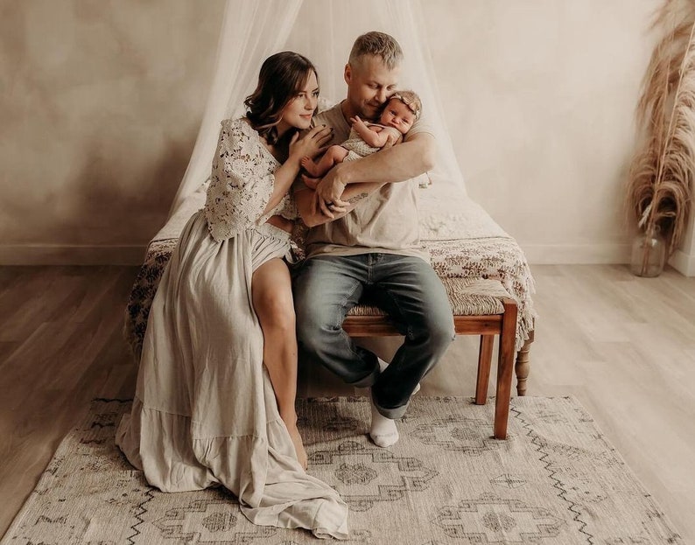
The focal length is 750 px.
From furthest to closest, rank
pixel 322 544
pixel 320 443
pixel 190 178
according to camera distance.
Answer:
pixel 190 178
pixel 320 443
pixel 322 544

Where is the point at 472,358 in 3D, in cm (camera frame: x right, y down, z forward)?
(50, 34, 302)

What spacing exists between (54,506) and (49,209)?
2.25 meters

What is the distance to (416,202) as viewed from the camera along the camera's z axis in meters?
2.44

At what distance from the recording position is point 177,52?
12.1 feet

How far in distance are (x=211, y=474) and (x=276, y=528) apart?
0.28 meters

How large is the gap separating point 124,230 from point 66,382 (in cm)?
139

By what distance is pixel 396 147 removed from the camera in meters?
2.24

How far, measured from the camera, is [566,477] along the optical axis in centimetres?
222

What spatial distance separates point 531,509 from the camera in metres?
2.07

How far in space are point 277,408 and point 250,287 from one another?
0.36 m

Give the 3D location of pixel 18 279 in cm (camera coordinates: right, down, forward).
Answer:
(-166, 4, 380)

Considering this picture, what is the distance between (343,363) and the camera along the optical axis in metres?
2.29

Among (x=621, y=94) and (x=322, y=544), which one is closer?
(x=322, y=544)

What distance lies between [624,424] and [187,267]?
1.52 m

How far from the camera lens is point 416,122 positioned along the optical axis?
2.35 metres

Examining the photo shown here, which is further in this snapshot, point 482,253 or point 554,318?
point 554,318

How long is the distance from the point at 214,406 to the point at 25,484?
0.59 meters

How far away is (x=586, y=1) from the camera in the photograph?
3.71 metres

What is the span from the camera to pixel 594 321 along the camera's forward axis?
11.0 feet

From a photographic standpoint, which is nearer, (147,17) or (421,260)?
(421,260)

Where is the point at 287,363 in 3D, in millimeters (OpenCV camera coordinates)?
(-173, 262, 2176)

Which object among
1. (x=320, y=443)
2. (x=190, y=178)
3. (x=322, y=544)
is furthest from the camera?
(x=190, y=178)
